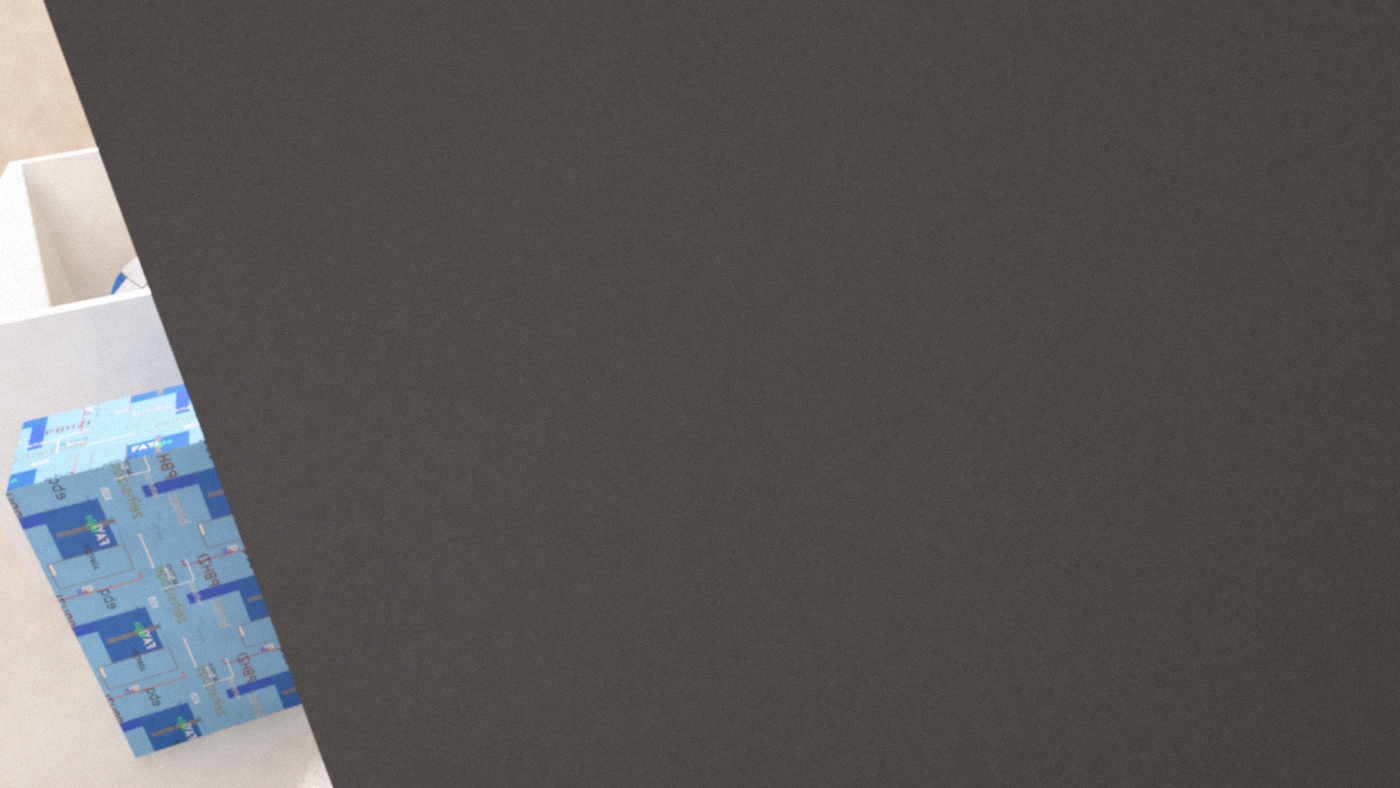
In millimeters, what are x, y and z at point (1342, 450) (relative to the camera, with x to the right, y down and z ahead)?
(138, 12, 239)

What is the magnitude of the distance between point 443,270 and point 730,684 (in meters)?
0.153

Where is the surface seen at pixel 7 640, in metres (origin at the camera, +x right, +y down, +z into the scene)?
(-0.380, 0.135, 0.613)

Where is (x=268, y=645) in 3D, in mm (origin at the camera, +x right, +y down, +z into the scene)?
(-205, 120, 531)

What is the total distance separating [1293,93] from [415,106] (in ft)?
0.635

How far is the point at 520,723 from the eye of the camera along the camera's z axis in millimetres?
393

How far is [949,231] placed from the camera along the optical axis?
244 mm

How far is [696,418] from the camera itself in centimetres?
29.6

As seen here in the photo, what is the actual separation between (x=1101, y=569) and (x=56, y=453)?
0.422m

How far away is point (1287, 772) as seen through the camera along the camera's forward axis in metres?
0.288

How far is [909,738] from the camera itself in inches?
12.99

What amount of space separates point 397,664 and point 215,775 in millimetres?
186

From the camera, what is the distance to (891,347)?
26.4 cm

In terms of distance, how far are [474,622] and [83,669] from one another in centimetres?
33.7

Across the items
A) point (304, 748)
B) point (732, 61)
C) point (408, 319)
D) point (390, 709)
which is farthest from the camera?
point (304, 748)

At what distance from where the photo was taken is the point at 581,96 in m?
0.258

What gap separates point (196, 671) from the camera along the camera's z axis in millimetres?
522

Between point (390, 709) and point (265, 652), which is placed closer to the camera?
point (390, 709)

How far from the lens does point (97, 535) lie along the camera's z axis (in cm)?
47.4

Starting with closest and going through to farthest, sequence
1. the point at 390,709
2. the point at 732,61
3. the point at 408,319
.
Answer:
the point at 732,61 → the point at 408,319 → the point at 390,709

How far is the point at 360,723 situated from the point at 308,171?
23.0 centimetres

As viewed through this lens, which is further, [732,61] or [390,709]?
[390,709]
